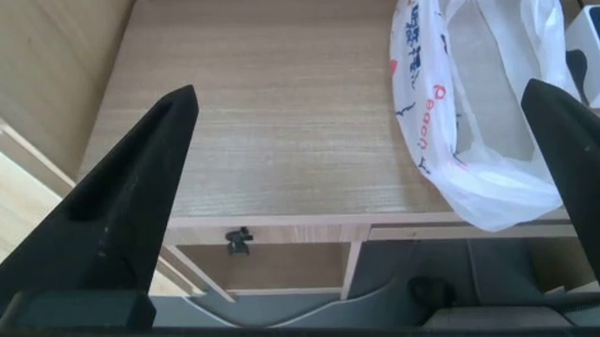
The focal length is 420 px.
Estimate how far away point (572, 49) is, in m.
0.528
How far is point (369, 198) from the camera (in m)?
0.439
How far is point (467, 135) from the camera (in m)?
0.482
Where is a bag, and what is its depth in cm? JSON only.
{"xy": [479, 13], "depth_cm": 57.9}
